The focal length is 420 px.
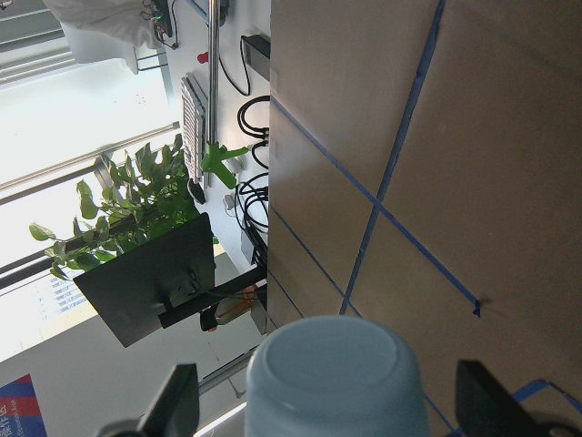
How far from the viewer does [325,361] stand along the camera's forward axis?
140mm

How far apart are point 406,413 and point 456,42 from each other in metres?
0.289

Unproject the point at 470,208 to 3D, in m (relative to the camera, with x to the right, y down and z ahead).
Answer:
(0.160, -0.009, 0.381)

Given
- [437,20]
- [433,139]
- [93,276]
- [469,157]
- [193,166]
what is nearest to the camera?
[437,20]

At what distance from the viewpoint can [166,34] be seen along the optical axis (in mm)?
1099

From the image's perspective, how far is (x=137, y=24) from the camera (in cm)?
143.7

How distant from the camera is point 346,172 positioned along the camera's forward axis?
0.530m

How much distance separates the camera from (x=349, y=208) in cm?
55.7

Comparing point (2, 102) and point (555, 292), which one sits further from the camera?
point (2, 102)

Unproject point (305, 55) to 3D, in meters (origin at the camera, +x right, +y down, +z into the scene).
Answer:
(0.014, -0.192, 0.498)

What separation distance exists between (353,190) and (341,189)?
26 millimetres

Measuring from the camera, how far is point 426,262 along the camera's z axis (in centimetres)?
47.0

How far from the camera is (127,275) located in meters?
0.978

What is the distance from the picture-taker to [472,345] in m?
0.462

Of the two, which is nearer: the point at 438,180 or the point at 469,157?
the point at 469,157

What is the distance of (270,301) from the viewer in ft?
3.592

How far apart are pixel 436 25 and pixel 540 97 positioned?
0.099 m

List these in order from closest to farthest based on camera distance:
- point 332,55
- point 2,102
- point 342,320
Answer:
point 342,320 → point 332,55 → point 2,102

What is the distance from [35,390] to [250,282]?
6.152ft

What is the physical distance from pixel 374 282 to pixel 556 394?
0.823 ft

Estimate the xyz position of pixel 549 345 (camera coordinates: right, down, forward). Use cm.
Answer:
(22.6, 11.2, 37.1)

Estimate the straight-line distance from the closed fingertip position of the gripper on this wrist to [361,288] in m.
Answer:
0.478

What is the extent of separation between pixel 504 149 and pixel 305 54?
26.6 cm

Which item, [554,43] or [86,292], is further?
[86,292]

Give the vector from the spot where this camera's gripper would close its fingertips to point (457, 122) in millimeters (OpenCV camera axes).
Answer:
(126, -138, 193)

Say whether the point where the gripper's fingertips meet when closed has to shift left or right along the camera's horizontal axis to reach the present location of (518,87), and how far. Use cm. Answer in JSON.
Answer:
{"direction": "right", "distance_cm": 14.7}

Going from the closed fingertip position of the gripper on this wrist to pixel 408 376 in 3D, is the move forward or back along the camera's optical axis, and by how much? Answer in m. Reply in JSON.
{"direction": "back", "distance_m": 0.027}
